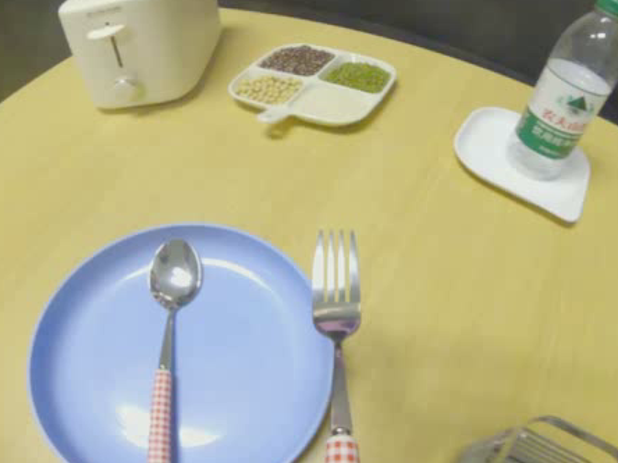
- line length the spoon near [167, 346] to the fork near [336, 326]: 14.2 centimetres.
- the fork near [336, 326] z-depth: 20.0 centimetres.
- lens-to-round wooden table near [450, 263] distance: 33.9 centimetres.
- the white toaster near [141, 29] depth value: 39.0 centimetres.
